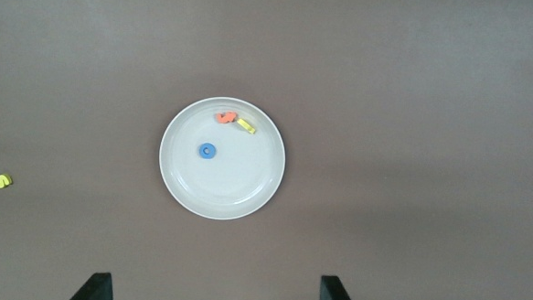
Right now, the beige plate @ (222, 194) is 42.8 centimeters from the gripper tips.
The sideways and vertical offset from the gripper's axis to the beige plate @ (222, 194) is 1.9 centimeters left and 5.7 centimeters down.
